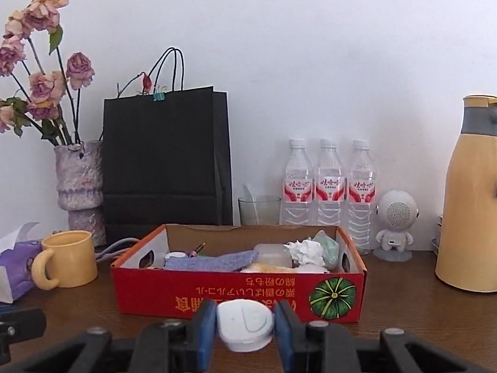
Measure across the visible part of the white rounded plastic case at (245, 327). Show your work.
True size ≈ 2.0 cm
Edges: (245, 299), (245, 353)
Size in pixels = 353 − 299 = 54 px
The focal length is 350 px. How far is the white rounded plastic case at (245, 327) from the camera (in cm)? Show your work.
Distance from the camera = focal length × true size ÷ size in pixels = 350 × 2.0 ÷ 54 = 13.0 cm
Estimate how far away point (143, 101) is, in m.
0.645
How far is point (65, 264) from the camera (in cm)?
53.0
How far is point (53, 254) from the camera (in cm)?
51.8
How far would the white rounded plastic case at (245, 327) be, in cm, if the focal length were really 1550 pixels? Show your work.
Distance from the camera = focal length × true size ÷ size in pixels = 1550 × 2.0 ÷ 54 = 57.4 cm
